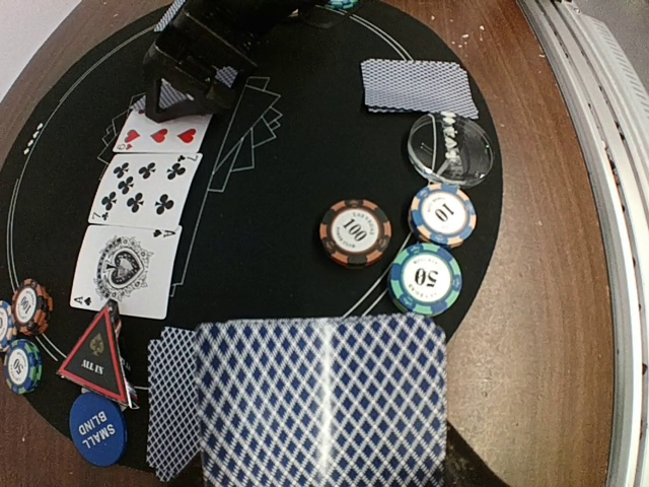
On the wrist cam picture, the blue button is away from where the fingers aim, vertically, by three inches down.
The left-right offset of the blue button with respect to the end effector is six inches to the left.
The distance separating the card @ [125, 264] from the fingertips is seven inches.
